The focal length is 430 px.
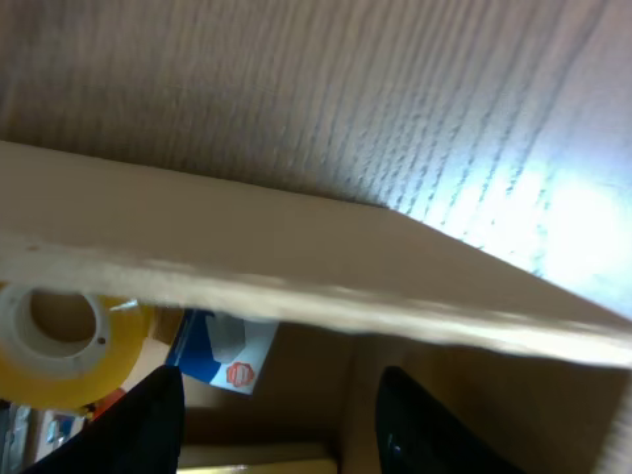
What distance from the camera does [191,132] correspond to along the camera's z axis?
0.136 metres

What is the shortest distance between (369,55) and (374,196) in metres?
0.046

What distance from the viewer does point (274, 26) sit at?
0.133m

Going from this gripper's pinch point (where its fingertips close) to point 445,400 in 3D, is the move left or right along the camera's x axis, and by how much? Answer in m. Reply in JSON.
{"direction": "right", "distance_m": 0.037}

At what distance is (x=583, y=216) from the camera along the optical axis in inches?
6.55

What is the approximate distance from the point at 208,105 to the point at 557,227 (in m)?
0.132

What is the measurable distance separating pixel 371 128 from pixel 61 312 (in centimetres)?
11.9

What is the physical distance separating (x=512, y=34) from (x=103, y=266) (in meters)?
0.153

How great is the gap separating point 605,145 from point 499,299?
0.437ft

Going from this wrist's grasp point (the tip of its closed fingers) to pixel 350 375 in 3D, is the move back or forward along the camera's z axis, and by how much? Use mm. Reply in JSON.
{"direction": "forward", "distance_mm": 64}

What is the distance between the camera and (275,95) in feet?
0.452

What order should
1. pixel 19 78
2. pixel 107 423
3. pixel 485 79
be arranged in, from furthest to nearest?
1. pixel 485 79
2. pixel 19 78
3. pixel 107 423

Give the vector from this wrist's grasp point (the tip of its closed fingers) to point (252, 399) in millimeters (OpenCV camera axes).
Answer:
(-14, 26, 61)

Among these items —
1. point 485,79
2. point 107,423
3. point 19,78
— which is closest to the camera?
point 107,423

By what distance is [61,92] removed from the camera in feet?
0.414

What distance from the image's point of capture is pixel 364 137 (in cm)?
14.6

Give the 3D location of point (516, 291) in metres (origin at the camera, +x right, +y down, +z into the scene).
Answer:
(0.031, 0.008, 0.069)

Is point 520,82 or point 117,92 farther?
point 520,82

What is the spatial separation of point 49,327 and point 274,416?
8.5 centimetres

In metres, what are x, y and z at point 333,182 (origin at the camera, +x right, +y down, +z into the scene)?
(0.006, -0.019, 0.147)

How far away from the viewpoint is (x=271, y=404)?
15.7 cm

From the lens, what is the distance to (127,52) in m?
0.127

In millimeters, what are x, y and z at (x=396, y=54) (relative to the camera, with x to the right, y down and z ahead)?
(26, -59, 142)

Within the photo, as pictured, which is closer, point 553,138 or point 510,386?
point 510,386

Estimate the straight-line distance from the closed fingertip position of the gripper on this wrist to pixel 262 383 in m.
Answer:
0.063

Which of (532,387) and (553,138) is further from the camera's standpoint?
(553,138)

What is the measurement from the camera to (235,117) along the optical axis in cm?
13.7
